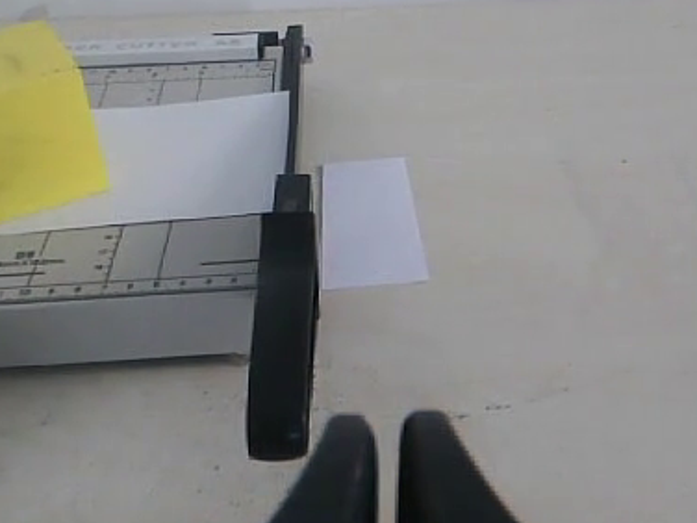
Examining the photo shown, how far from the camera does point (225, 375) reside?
14.57 inches

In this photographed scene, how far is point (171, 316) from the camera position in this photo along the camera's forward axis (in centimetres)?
35.7

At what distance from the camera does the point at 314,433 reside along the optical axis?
34.4cm

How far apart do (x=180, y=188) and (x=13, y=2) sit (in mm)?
334

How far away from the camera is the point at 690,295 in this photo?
0.39 m

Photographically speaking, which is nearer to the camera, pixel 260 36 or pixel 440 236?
pixel 440 236

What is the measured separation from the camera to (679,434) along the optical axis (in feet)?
1.09

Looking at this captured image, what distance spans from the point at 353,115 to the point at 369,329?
183mm

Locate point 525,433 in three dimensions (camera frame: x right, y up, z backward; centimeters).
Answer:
(6.6, -6.4, -33.8)

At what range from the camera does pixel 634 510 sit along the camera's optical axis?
1.015 feet

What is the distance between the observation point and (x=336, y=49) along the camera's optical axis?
0.60 m

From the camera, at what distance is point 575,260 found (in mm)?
414

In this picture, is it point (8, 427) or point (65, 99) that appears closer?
point (8, 427)

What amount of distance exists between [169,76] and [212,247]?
0.16m

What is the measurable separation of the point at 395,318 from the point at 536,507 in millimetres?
108

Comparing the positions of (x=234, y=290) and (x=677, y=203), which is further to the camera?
(x=677, y=203)

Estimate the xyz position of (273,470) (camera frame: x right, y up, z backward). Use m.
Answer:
(-0.027, -0.075, -0.333)

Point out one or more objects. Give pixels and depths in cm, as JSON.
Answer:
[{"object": "white paper", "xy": [175, 162], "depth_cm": 42.8}, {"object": "yellow cube", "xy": [8, 123], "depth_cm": 37.2}, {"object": "grey cutter board", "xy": [26, 301], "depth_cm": 35.6}, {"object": "black cutter blade", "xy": [288, 282], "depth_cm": 29.9}]
